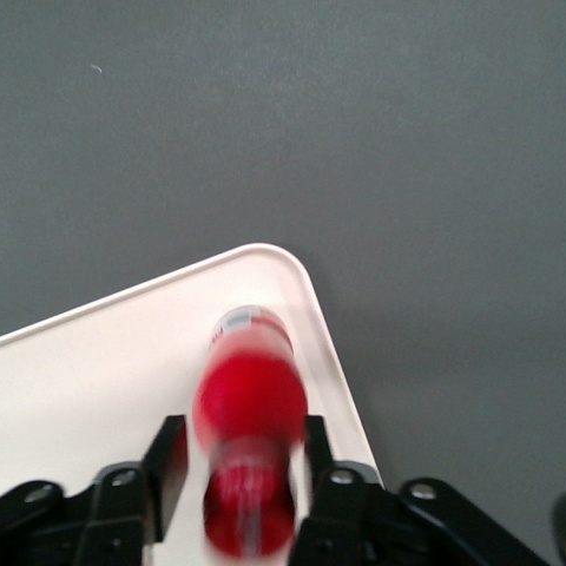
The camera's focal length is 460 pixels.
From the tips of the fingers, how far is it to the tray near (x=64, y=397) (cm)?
20 cm away.

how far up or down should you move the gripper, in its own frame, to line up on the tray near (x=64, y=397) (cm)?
It's 4 cm down.

